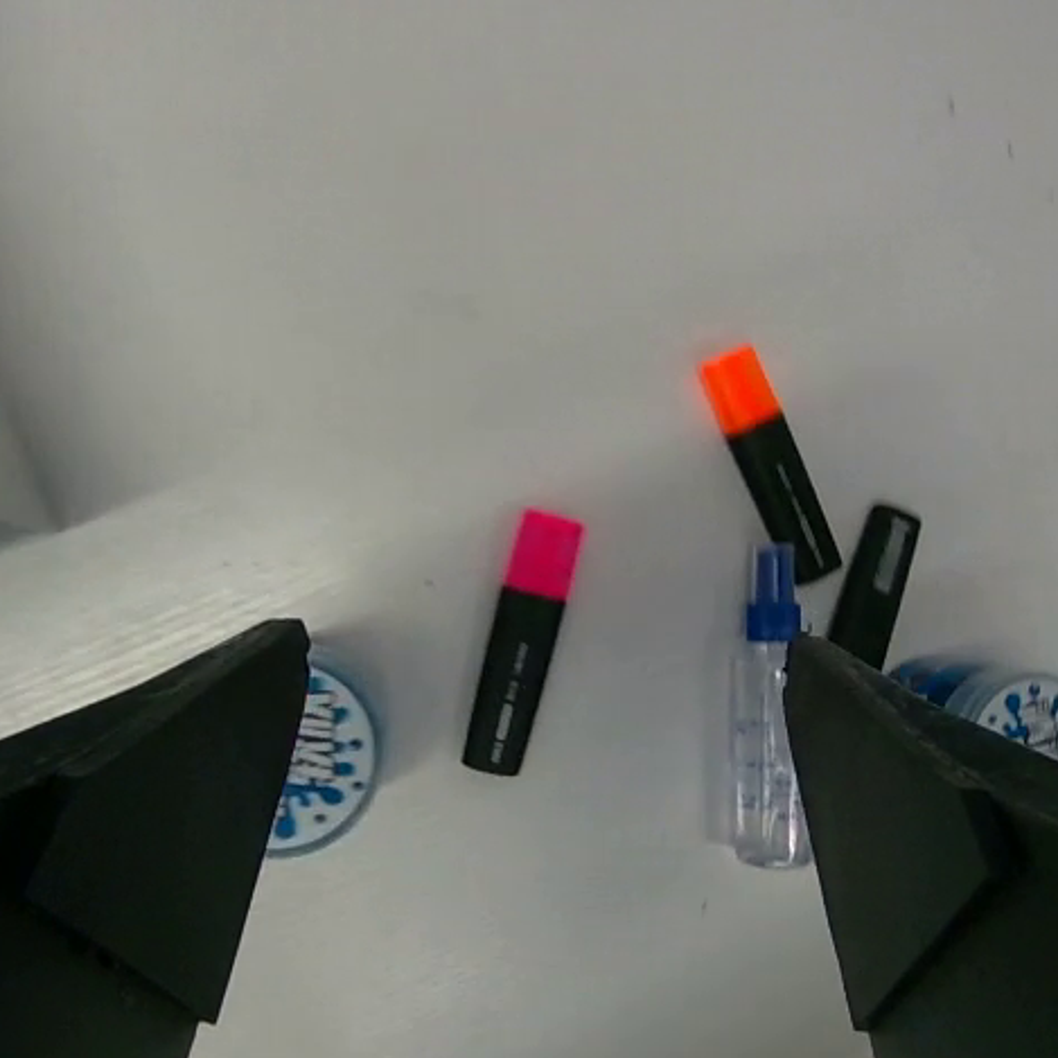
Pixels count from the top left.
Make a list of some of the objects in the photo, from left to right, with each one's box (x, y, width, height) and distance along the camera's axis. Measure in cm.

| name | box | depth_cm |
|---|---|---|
| blue and white container | [266, 650, 115, 207] | 28.0 |
| pink and black highlighter | [462, 510, 122, 266] | 34.8 |
| orange and black highlighter | [699, 345, 142, 239] | 37.1 |
| clear spray bottle | [731, 544, 79, 325] | 35.6 |

